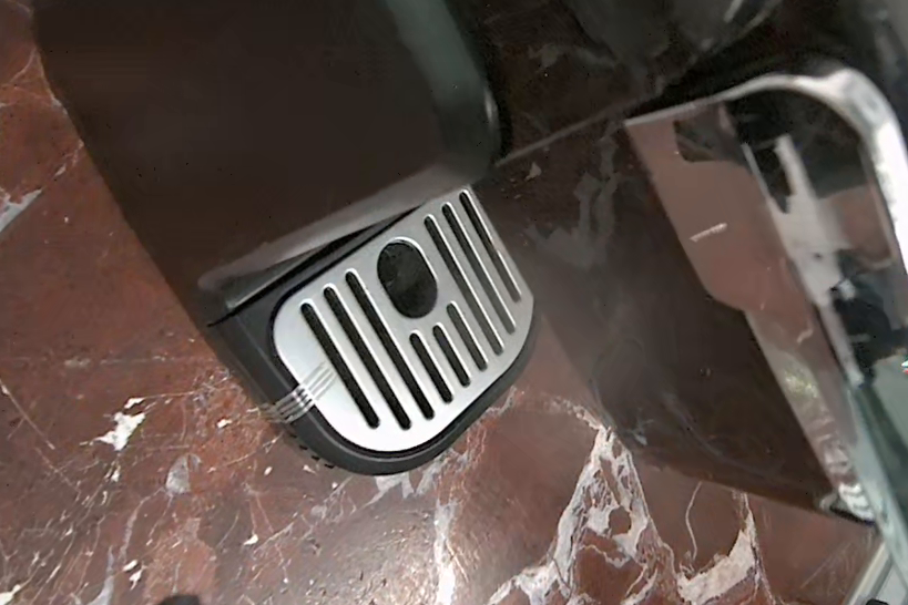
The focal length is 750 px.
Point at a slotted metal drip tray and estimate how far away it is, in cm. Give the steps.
Position in the image: (406, 330)
Edges: (343, 258), (455, 424)
Size in the image = sqrt((455 - 343)^2 + (424 - 258)^2) = 200 px
Actual size: about 7.1 cm
Depth = focal length * actual size / size in the image = 750 * 7.1 / 200 = 26.6 cm
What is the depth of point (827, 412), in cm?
9.9
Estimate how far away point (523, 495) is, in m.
0.320
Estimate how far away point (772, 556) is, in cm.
41.2
